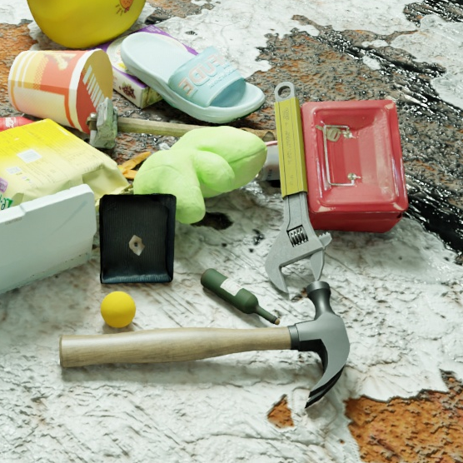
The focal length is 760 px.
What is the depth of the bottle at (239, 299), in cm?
88.7
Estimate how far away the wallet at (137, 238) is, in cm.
90.4
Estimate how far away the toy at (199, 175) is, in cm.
98.9
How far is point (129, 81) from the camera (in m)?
1.238
